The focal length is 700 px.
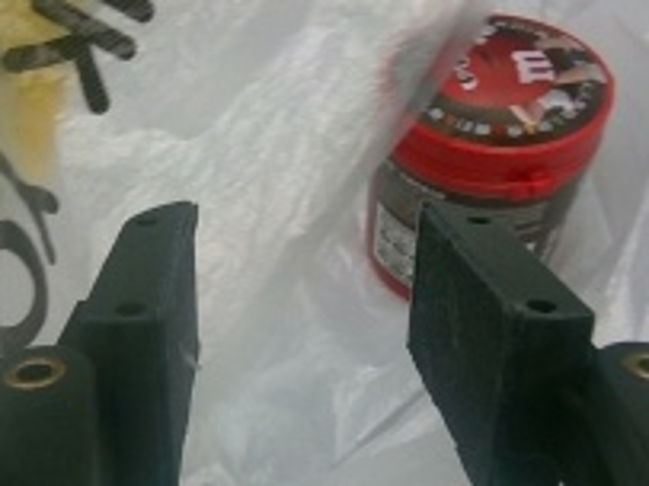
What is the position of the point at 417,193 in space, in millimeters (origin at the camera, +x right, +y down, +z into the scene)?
(26, -14, 206)

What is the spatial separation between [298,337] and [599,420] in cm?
15.8

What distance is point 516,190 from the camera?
196 mm

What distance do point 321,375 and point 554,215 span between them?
0.084 m

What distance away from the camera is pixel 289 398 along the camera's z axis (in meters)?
0.213

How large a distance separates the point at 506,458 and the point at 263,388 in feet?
0.453

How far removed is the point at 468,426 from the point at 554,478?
0.039ft

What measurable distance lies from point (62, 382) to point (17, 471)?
0.014 m

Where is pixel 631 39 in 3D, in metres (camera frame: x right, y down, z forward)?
(0.125, -0.083, 0.301)

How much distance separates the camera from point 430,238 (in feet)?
0.353

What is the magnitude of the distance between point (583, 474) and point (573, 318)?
0.017 meters

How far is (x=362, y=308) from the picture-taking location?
0.779ft

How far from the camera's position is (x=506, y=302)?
3.22 inches

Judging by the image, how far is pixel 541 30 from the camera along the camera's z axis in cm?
22.1

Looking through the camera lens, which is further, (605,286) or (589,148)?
(605,286)

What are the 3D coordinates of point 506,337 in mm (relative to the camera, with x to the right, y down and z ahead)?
(20, 11, 80)

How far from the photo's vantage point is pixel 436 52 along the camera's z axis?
0.216m

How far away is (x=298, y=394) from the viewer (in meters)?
0.213

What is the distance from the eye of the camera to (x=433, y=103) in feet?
0.656
